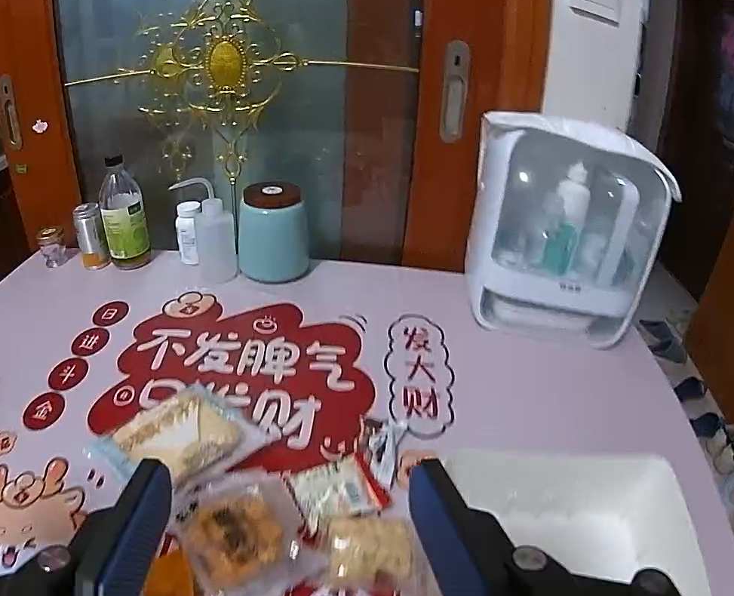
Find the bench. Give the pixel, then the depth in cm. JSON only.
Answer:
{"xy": [553, 370], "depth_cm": 60.1}

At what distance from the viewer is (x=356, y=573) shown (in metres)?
0.33

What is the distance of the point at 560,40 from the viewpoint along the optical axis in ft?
1.90

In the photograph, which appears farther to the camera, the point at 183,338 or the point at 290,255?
the point at 290,255

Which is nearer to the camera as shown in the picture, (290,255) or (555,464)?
(555,464)

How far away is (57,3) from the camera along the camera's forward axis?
0.54 m

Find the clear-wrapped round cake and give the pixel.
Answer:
(232, 532)

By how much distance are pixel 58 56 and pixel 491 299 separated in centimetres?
81.6

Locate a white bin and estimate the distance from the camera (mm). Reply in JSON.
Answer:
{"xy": [666, 505], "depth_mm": 342}

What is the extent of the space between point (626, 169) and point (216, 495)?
61.1 centimetres

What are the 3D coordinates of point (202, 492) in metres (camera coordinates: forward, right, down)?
(0.369, -0.145, 0.175)

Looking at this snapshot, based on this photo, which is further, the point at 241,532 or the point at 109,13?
the point at 109,13

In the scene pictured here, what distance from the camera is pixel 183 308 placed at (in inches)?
25.03

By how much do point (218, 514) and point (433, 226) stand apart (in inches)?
22.80

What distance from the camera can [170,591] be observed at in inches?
11.40

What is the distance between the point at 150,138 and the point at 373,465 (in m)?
0.65

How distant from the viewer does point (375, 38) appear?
631 millimetres

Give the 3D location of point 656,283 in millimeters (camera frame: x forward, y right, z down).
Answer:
(2521, 1857, -141)

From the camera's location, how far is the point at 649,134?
2.64m

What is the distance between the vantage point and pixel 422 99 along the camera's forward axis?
2.183 ft
